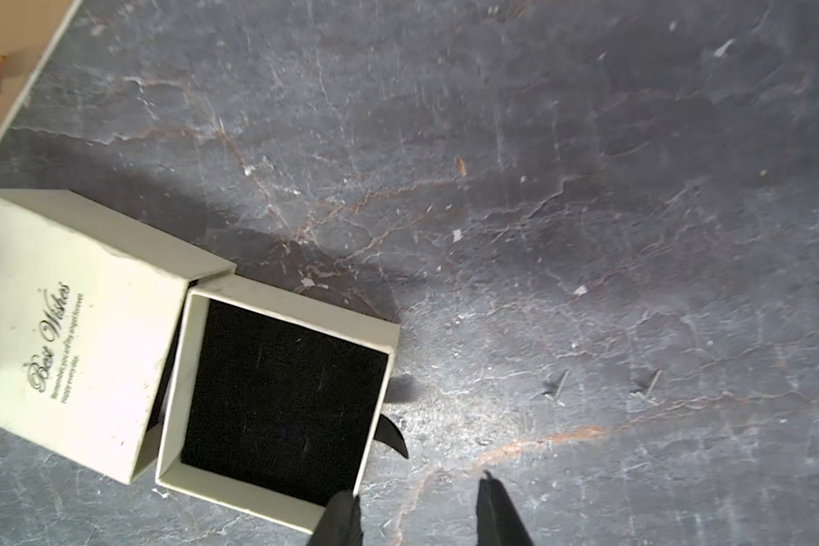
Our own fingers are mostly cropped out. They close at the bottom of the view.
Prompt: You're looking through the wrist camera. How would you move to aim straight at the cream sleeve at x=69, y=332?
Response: Shift 4.9 inches to the left and 0.1 inches up.

